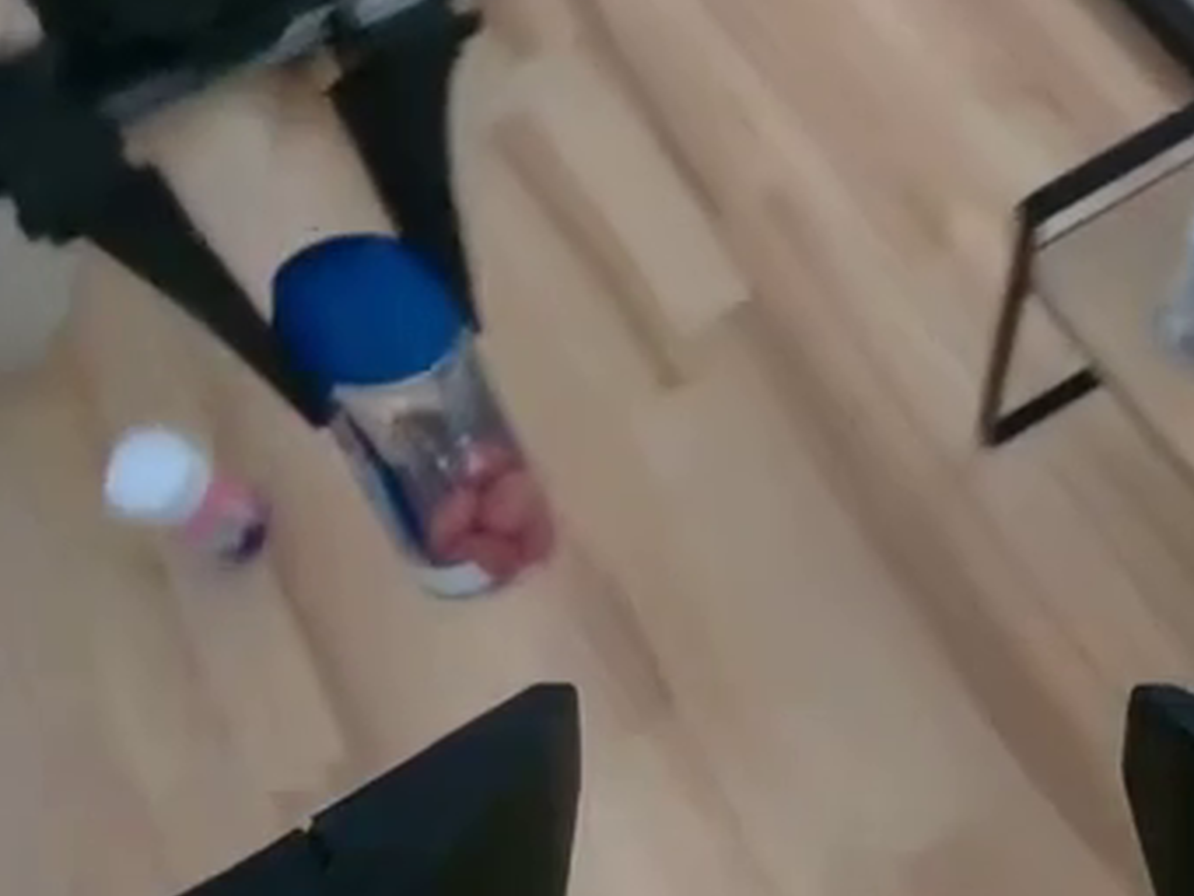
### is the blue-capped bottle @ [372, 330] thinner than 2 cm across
no

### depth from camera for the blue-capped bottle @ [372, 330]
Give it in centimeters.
~26.0 cm

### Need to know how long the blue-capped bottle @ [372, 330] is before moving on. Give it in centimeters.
~9.2 cm

